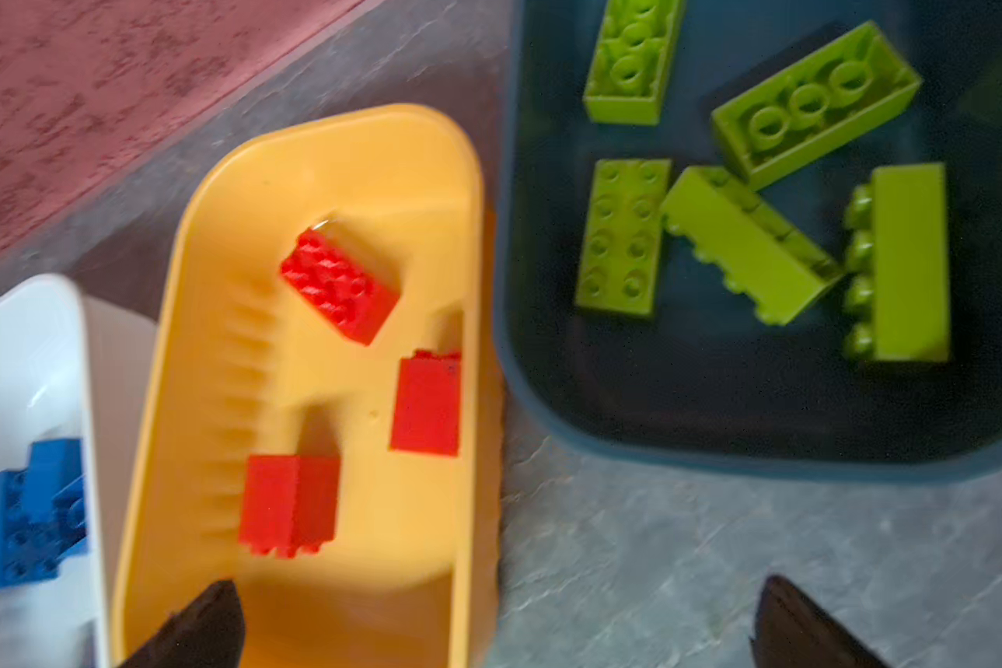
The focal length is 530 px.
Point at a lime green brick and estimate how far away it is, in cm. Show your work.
Location: (620, 239)
Edges: (613, 311), (631, 159)
Size in pixels = sqrt((631 - 613)^2 + (311 - 159)^2) = 153 px
True size: about 6.3 cm
Distance from the camera = focal length * true size / size in pixels = 530 * 6.3 / 153 = 21.8 cm
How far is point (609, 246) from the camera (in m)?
0.220
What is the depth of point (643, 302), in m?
0.213
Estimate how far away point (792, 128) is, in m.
0.213
